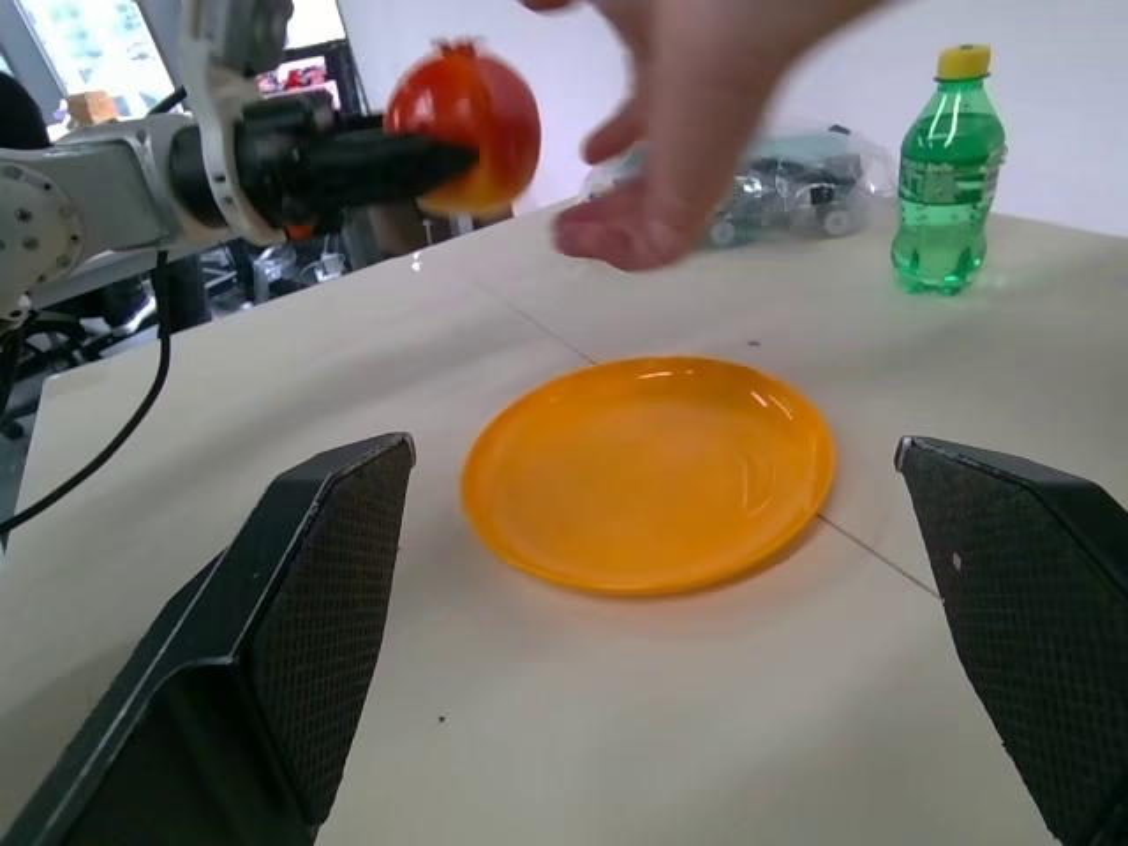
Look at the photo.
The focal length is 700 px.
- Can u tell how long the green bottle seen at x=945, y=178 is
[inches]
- about 6.5 inches
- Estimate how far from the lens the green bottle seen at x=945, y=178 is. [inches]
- about 18.9 inches
